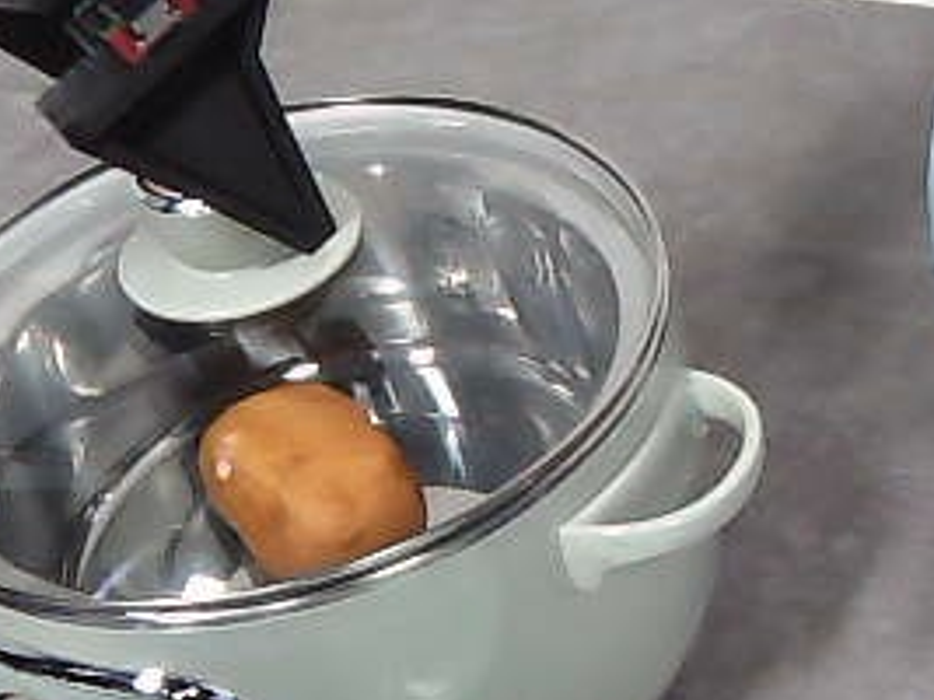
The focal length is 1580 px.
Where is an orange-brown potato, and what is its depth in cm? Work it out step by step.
Location: (313, 488)
Endpoints: (230, 516), (386, 438)
Size in the image = sqrt((386 - 230)**2 + (516 - 438)**2) = 174 px
Real size ~ 5.6 cm
Depth = focal length * real size / size in the image = 1580 * 5.6 / 174 = 50.9 cm
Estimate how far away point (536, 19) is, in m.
0.88
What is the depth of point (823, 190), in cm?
72.0
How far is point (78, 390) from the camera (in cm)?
53.4
